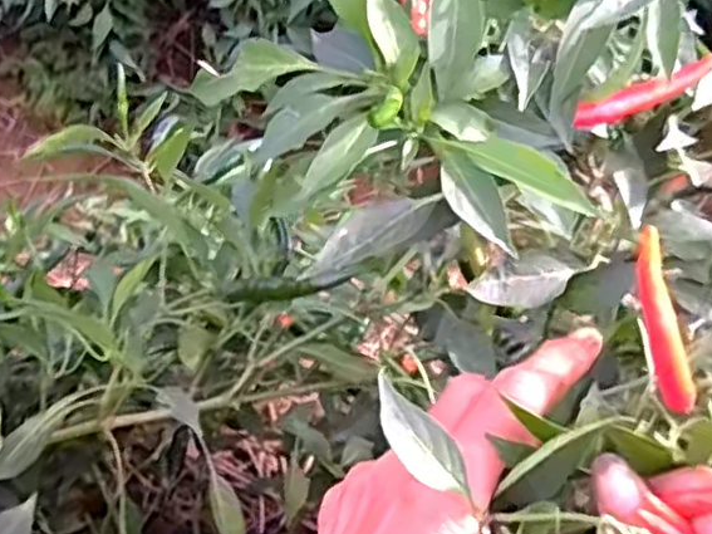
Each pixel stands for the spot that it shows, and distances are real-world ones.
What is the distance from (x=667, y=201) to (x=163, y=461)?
1.169 ft

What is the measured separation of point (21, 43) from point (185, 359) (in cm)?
115.0

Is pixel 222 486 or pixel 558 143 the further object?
pixel 222 486

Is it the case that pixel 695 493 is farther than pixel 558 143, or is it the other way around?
pixel 558 143

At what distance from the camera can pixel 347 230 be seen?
0.310m

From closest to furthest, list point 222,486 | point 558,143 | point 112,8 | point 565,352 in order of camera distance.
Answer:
point 565,352 < point 558,143 < point 222,486 < point 112,8

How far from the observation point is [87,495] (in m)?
0.528

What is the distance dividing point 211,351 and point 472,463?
0.228 meters

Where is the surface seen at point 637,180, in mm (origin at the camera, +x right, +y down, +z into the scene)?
(111, -34, 322)

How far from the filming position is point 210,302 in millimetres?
448

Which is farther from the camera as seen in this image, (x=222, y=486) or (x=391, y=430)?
(x=222, y=486)

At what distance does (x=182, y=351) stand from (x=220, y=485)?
7.5 centimetres

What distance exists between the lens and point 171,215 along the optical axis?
42.1 cm

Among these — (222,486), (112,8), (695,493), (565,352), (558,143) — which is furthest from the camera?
(112,8)

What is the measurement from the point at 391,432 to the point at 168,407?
0.740 feet

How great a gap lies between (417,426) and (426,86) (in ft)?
0.409

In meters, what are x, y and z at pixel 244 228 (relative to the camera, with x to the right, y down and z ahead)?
(-0.063, -0.022, 0.452)

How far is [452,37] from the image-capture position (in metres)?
0.290

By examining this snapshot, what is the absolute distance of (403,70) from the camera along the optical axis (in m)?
0.291

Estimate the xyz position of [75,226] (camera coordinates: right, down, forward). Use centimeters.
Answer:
(-26.8, -3.8, 76.1)

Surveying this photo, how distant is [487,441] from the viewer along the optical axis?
25.9cm

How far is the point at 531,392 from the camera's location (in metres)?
0.269

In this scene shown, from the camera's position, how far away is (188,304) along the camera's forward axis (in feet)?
1.458
